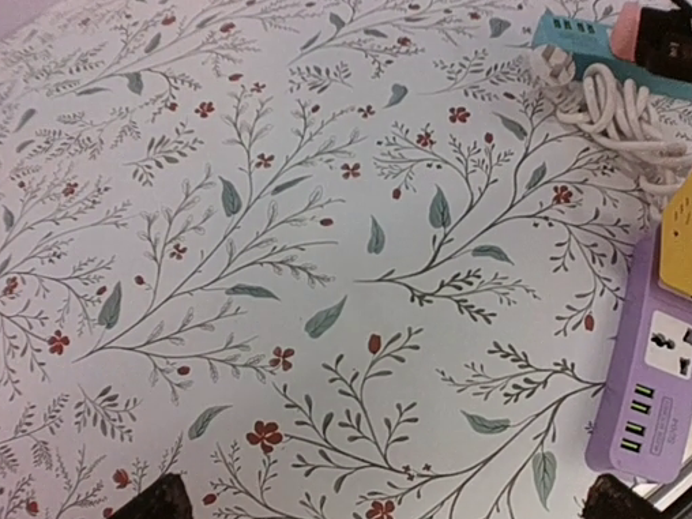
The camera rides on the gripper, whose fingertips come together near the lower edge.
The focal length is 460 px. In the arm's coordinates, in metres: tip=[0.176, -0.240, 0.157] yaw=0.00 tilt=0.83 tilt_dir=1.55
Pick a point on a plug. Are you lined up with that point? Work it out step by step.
Plug: at (640, 433)
Spot straight below the gripper: (382, 478)
Offset right in the picture: about 0.138 m
Offset up in the picture: about 0.014 m
Picture right, in the arm's axes = (cos(yaw), sin(yaw)) = (cos(0.00), sin(0.00)) = (1.000, 0.000)
Picture up, in the arm's axes = (-sin(yaw), cos(yaw)) = (0.000, 1.000)
Move = offset right * picture right + offset up * picture up = 0.138 * (1.000, 0.000) + 0.014 * (0.000, 1.000) = (0.138, 0.014) m
New position = tip + move = (0.176, -0.240) + (0.138, 0.014) = (0.314, -0.226) m
Length of the move = sqrt(0.138^2 + 0.014^2) = 0.139 m
Lined up (within 0.02 m)? 0.139 >= 0.02, so no
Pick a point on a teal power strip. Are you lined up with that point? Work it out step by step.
Teal power strip: at (579, 38)
Spot straight below the gripper: (382, 478)
Offset right in the picture: about 0.160 m
Offset up in the picture: about 0.314 m
Picture right, in the arm's axes = (cos(yaw), sin(yaw)) = (cos(0.00), sin(0.00)) = (1.000, 0.000)
Picture up, in the arm's axes = (-sin(yaw), cos(yaw)) = (0.000, 1.000)
Move = offset right * picture right + offset up * picture up = 0.160 * (1.000, 0.000) + 0.314 * (0.000, 1.000) = (0.160, 0.314) m
New position = tip + move = (0.176, -0.240) + (0.160, 0.314) = (0.336, 0.074) m
Length of the move = sqrt(0.160^2 + 0.314^2) = 0.352 m
Lined up (within 0.02 m)? 0.352 >= 0.02, so no
